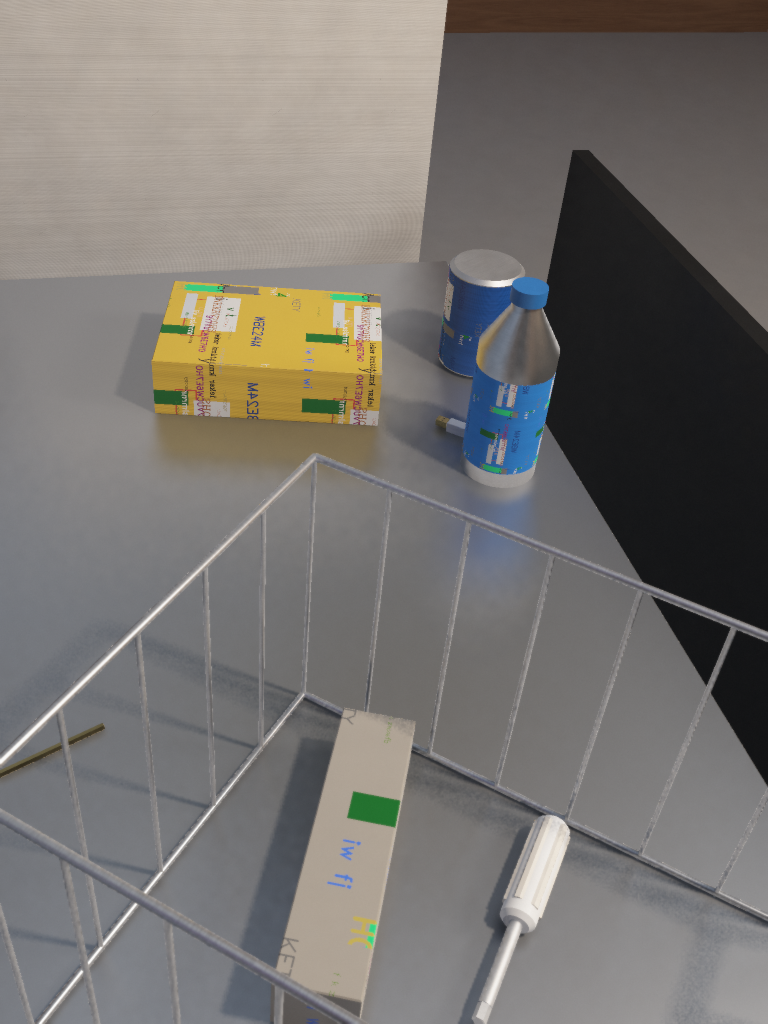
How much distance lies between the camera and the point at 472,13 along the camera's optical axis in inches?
160.92

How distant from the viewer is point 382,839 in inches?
24.13

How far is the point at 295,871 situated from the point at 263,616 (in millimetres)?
157

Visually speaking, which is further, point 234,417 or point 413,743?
point 234,417

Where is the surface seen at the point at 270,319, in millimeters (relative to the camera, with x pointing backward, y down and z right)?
(-1024, -185, -109)

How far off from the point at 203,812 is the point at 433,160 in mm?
2749

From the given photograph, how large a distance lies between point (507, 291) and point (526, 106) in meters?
2.79

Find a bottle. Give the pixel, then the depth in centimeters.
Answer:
(511, 390), 88.0 centimeters

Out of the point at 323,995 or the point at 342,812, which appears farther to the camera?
the point at 342,812

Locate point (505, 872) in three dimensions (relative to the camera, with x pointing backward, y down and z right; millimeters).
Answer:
(-652, 221, 75)

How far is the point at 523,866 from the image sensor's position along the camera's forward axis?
0.63 metres

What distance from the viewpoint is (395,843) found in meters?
0.66

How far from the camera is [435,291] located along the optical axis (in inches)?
47.85

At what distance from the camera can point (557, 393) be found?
4.414 feet

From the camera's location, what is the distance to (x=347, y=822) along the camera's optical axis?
620 mm

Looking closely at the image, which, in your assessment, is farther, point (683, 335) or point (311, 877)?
point (683, 335)

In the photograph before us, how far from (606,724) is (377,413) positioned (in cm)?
38.0

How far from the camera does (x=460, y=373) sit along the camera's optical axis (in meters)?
1.08
